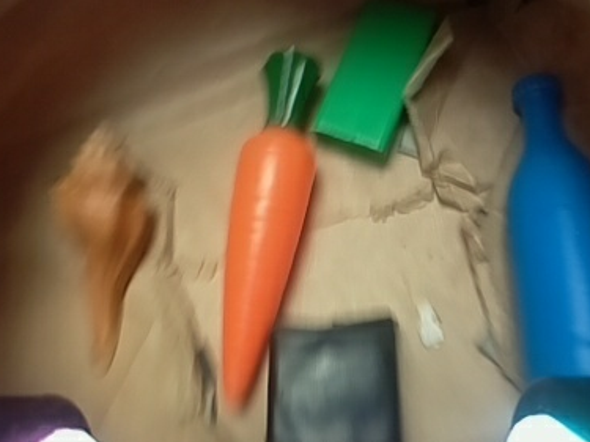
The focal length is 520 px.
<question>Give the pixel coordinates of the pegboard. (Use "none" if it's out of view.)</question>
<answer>none</answer>
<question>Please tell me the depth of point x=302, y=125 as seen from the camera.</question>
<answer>About 22.0 cm.</answer>
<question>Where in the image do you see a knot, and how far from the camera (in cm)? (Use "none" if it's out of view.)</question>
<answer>none</answer>
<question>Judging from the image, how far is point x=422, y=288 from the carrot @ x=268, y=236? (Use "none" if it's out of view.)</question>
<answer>About 6.1 cm.</answer>
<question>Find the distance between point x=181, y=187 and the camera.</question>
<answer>About 22.3 cm.</answer>
